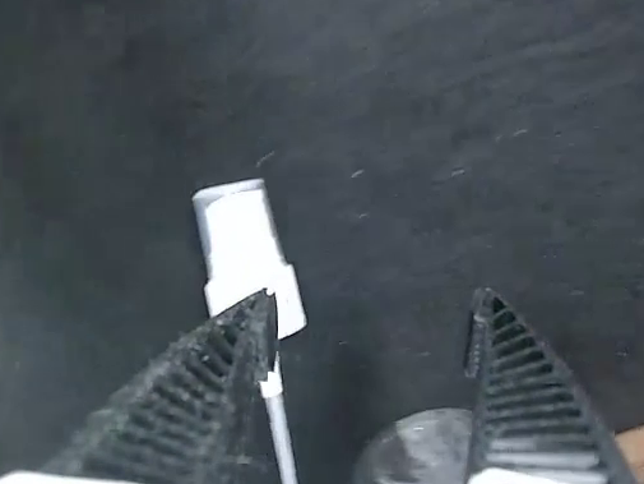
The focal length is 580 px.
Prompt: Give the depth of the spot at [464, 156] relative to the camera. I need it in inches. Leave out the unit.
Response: 6.3

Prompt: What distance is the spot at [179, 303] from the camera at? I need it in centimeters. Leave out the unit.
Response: 16.4

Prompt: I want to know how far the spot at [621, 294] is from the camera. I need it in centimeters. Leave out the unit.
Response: 17.1

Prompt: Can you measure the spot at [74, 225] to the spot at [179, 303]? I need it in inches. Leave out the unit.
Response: 1.4

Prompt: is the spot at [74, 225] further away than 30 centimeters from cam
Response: No.

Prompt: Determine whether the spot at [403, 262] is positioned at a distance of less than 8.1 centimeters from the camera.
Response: No.

